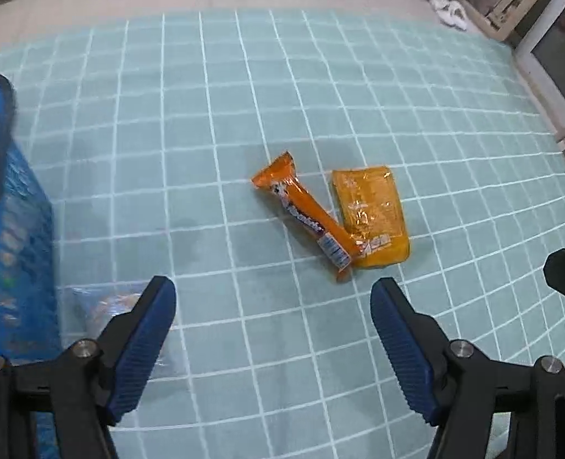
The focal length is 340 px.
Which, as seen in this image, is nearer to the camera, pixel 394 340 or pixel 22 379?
pixel 22 379

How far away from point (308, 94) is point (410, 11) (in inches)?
53.00

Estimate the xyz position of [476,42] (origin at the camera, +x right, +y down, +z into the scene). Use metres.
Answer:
(0.370, -0.335, 0.480)

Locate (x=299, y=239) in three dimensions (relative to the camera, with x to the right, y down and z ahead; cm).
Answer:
(1.4, 0.9, 28.5)

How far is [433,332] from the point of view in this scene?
8.4 cm

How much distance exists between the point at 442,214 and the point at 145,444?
345mm

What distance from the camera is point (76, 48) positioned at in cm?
30.6

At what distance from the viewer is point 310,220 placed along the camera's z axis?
265 mm

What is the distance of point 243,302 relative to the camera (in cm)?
25.9

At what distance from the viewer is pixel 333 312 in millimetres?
270

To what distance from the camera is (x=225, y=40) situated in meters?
0.349

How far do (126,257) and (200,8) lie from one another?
1.077 m

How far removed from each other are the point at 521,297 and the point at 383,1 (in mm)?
1415

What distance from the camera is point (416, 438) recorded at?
0.243 metres

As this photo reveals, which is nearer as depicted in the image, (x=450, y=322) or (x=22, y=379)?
(x=22, y=379)

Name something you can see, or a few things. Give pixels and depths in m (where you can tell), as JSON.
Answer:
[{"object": "teal checked mat", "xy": [266, 98], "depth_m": 0.330}, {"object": "orange snack bar", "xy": [310, 221], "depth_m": 0.265}, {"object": "blue basket", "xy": [7, 251]}, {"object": "flat orange packet", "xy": [370, 216], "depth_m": 0.295}]

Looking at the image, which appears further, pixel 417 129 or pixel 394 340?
pixel 417 129

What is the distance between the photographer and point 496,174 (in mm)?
365
